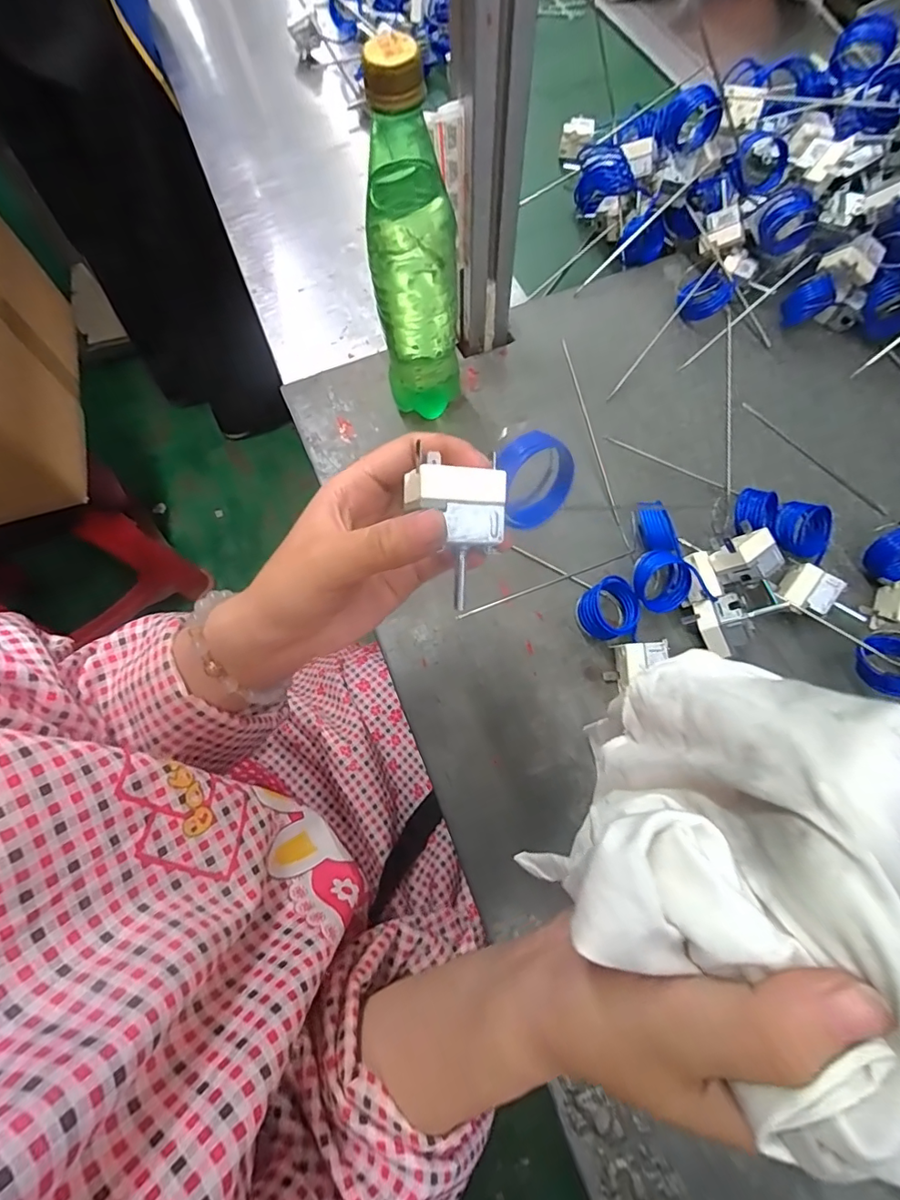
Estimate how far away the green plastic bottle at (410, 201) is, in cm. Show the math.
Edge pixels: (401, 31), (420, 419)
Actual size: about 27.6 cm
Size in pixels = sqrt((420 - 401)^2 + (419 - 31)^2) = 388 px
Focal length: about 510 px
Distance = focal length * actual size / size in pixels = 510 * 27.6 / 388 = 36.3 cm
